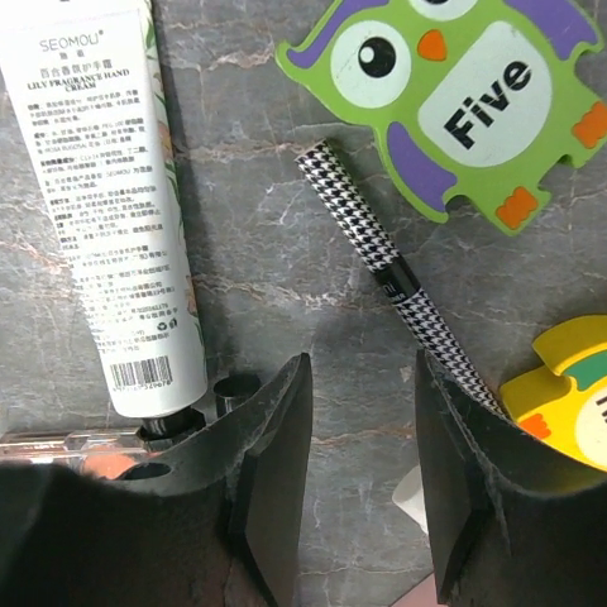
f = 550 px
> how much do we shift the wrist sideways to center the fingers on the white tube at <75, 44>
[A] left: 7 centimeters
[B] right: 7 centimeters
A
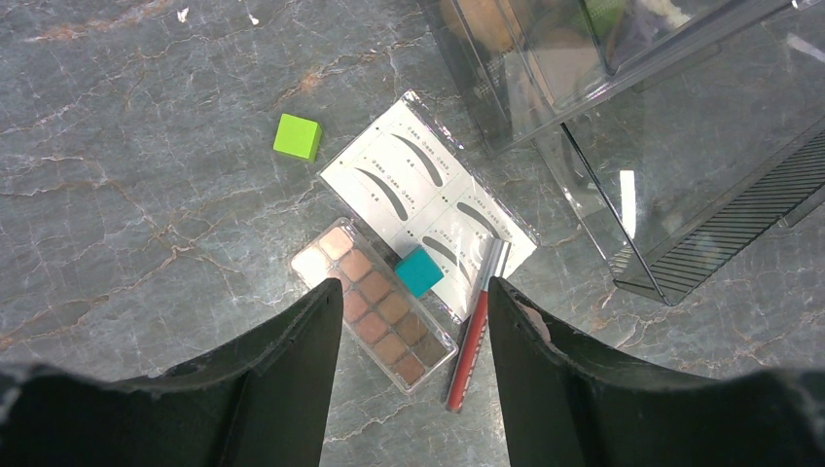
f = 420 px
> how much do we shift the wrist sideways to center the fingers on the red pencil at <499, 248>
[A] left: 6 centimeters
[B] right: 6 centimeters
B
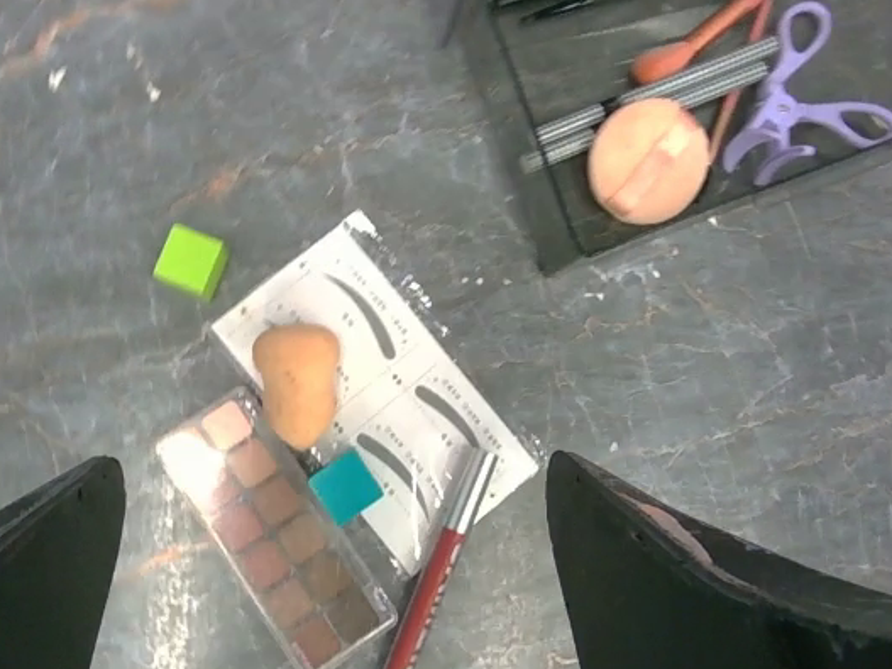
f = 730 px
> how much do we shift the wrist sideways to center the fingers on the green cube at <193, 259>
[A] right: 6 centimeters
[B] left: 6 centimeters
B
